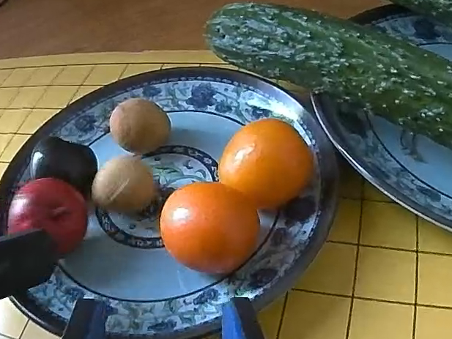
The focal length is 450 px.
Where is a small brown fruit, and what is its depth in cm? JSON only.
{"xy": [138, 124], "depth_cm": 19.4}
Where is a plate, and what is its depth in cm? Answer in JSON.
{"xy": [162, 303], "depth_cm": 15.6}
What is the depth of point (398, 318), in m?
0.135
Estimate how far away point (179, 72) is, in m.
0.226
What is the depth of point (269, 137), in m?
0.154
